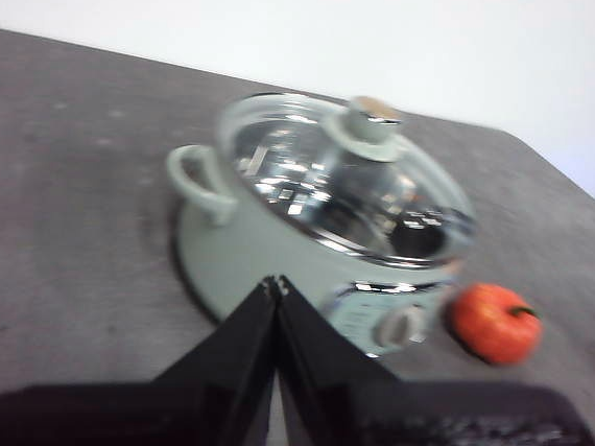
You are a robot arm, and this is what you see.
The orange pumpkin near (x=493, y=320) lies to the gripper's right.
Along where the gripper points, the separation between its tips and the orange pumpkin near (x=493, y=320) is 27.6 cm.
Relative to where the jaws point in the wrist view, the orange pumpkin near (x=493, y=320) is 20.3 cm down.
